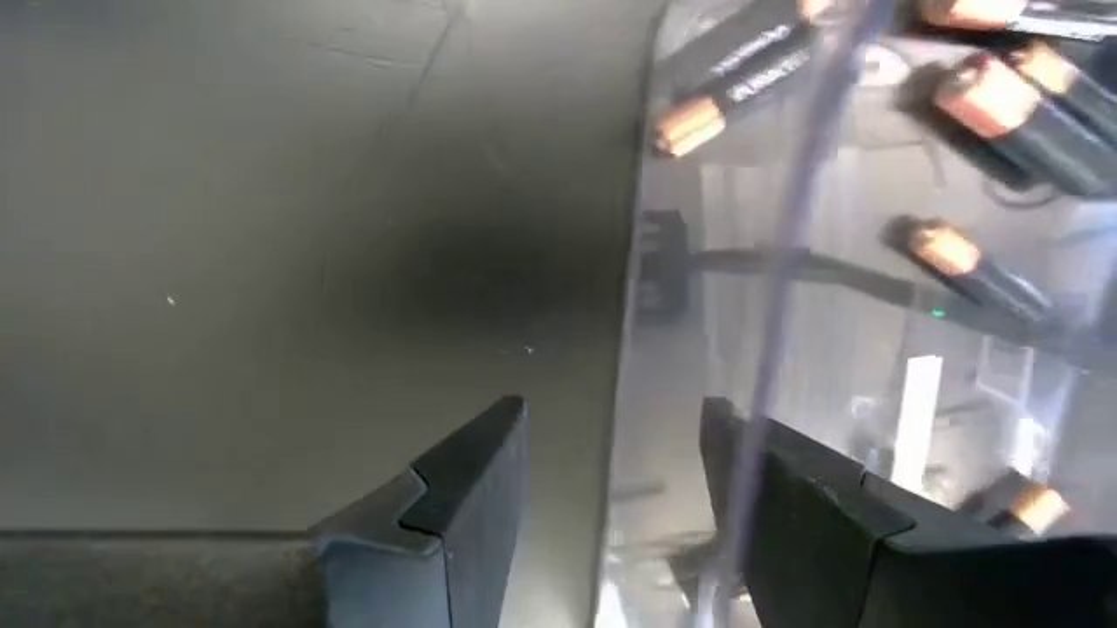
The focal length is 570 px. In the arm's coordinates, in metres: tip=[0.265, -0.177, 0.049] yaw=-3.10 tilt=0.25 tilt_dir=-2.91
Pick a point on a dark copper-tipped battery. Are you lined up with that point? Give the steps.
Dark copper-tipped battery: at (723, 102)
Going straight down, the gripper lands at: (563, 344)
Error right in the picture ≈ 0.041 m
Error up in the picture ≈ 0.060 m
Picture right, in the arm's axes = (cos(yaw), sin(yaw)) = (cos(-3.10), sin(-3.10)) = (-0.999, -0.042)
Picture up, in the arm's axes = (-sin(yaw), cos(yaw)) = (0.042, -0.999)
Move = error right × picture right + error up × picture up = 0.041 × (-0.999, -0.042) + 0.060 × (0.042, -0.999) = (-0.038, -0.062) m
Goal = tip + move = (0.265, -0.177) + (-0.038, -0.062) = (0.227, -0.239) m
Distance to move = √((-0.038)² + (-0.062)²) = 0.073 m
Lined up (within 0.02 m)? 0.073 ≥ 0.02, so no
